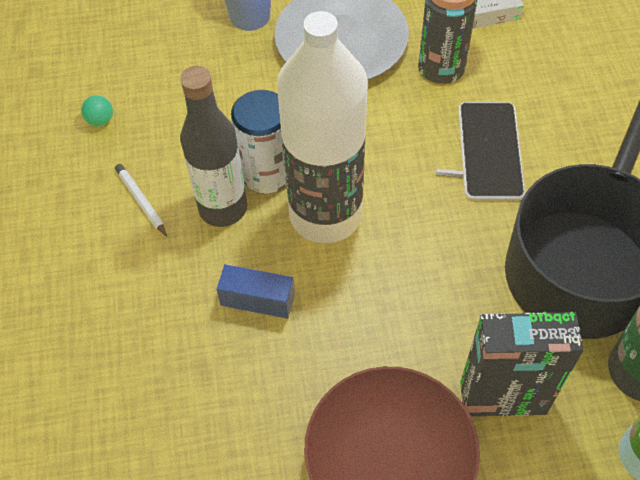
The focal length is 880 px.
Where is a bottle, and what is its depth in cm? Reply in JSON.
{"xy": [211, 152], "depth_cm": 92.7}
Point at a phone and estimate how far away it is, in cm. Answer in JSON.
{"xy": [490, 152], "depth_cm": 108.7}
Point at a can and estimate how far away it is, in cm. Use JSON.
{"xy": [260, 140], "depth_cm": 97.7}
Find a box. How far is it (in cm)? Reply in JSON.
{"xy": [519, 363], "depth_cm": 80.2}
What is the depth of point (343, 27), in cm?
120.6
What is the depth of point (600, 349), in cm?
95.8
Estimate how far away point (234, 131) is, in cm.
94.5
